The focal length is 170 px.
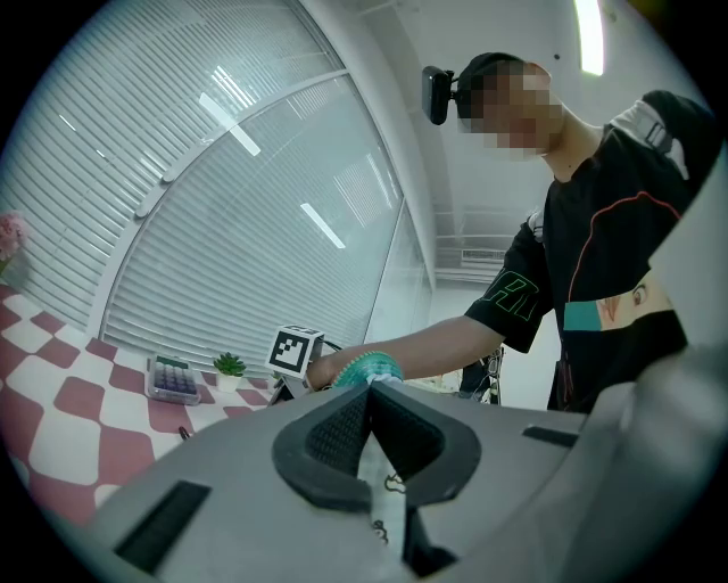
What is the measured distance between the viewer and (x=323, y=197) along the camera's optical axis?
67.0 cm

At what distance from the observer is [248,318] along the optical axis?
18.33 inches

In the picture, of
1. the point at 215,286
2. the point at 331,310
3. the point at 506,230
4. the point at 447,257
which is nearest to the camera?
the point at 215,286

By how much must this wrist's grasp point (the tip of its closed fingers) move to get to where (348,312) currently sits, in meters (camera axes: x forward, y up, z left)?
(0.795, -0.048, 0.098)

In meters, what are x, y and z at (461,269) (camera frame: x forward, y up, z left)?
(2.904, 0.447, -1.756)

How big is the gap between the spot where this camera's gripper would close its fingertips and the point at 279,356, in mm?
183

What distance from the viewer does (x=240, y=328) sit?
1.457 feet

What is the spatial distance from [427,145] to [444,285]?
2.485 meters

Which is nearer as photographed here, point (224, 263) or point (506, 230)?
point (224, 263)

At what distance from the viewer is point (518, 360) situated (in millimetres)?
2320

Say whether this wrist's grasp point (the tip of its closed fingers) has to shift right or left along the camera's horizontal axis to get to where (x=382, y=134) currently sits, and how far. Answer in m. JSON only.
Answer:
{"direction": "right", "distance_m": 0.114}

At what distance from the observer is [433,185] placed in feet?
6.975

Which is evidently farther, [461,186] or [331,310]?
[461,186]

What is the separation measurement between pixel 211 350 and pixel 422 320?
2.556 meters

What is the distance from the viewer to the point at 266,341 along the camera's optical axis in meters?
0.522

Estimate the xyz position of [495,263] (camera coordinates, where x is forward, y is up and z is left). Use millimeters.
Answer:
(2509, 514, -2217)

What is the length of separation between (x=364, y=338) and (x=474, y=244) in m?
2.869

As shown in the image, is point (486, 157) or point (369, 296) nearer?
point (369, 296)

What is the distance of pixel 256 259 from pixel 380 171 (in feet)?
3.415

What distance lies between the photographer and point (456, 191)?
2.068 m

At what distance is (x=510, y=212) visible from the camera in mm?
1959

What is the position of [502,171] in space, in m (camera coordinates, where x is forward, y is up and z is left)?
(1.523, 1.518, -1.694)

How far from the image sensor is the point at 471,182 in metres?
1.855

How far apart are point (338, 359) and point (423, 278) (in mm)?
2335

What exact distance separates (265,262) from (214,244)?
0.165 meters

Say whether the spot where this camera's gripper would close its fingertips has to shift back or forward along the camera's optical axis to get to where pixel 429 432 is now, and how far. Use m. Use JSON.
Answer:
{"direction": "back", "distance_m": 0.052}

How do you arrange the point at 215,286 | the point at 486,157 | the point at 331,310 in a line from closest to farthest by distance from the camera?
the point at 215,286 → the point at 331,310 → the point at 486,157
